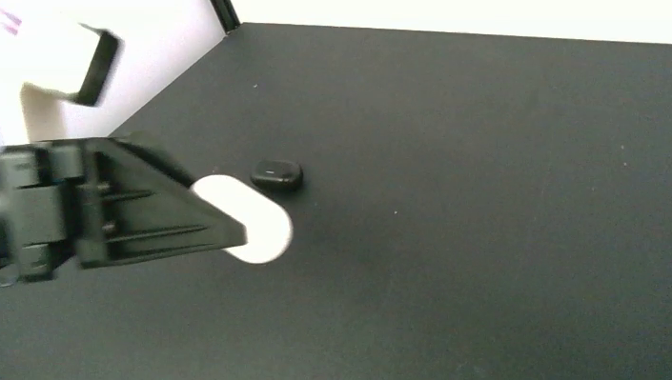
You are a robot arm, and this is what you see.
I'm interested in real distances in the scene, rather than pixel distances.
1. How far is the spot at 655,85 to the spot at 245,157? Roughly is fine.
49cm.
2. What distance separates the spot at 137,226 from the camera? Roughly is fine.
22cm.
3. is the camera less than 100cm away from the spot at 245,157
Yes.
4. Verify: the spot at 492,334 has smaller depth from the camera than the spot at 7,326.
Yes.
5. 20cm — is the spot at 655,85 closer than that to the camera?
No.
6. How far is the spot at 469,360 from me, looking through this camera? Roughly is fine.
31cm.
